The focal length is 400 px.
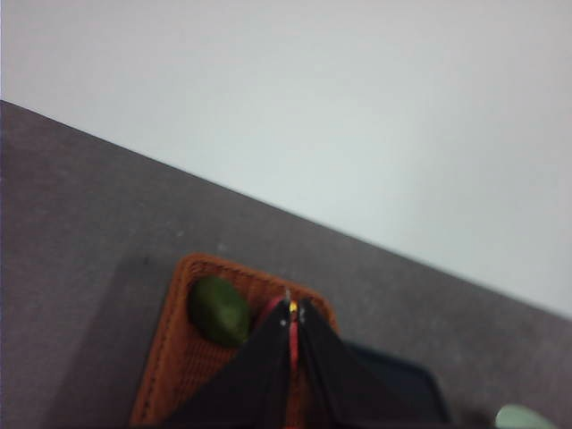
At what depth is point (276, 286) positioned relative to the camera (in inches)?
19.49

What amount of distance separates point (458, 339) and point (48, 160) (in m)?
0.725

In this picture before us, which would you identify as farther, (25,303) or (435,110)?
(435,110)

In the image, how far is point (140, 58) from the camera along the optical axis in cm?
65.5

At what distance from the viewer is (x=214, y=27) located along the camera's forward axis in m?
0.639

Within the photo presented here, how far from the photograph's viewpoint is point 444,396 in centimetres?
56.7

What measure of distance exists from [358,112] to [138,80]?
0.379 meters

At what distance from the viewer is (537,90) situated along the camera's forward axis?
736mm

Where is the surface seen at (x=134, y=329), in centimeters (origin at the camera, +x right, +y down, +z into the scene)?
(-17.1, 12.1, 42.7)

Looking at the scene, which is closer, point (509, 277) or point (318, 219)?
point (318, 219)

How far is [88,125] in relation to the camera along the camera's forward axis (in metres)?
0.706

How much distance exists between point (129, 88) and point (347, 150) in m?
0.394

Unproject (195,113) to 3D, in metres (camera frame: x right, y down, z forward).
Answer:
(-0.178, -0.176, 0.708)

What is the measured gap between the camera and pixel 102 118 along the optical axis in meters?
0.702

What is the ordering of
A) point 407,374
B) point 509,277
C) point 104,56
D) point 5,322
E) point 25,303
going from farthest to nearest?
point 509,277
point 104,56
point 407,374
point 25,303
point 5,322

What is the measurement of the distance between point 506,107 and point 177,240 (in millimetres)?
624

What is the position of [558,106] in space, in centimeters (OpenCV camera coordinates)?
(48.3, -19.9, 75.6)

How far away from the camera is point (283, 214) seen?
809 millimetres

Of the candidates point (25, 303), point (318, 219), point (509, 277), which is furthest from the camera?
point (509, 277)

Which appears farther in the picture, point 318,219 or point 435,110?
point 318,219

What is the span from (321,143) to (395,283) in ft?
0.998

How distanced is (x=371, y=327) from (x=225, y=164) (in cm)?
39.1

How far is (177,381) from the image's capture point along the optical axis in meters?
0.388
